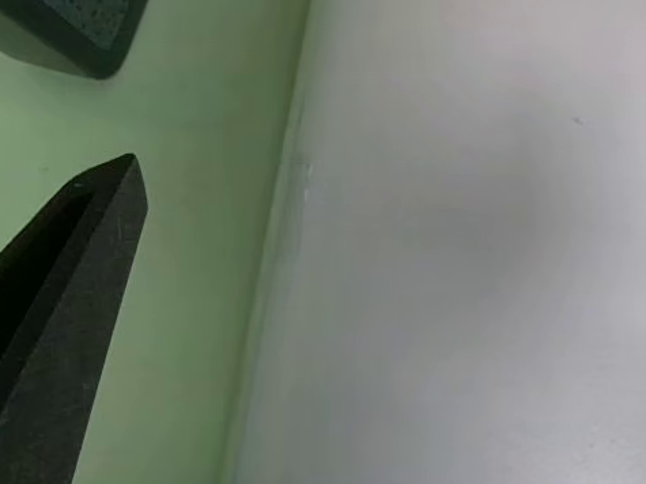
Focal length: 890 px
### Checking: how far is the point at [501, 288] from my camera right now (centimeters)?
25.6

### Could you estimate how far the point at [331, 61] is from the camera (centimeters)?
27.5

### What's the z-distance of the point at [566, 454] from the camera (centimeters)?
24.6

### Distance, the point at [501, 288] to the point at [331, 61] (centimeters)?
8.8

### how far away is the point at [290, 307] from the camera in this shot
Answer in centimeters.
26.6

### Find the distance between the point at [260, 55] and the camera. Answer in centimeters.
27.6

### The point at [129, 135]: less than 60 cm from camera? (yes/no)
yes

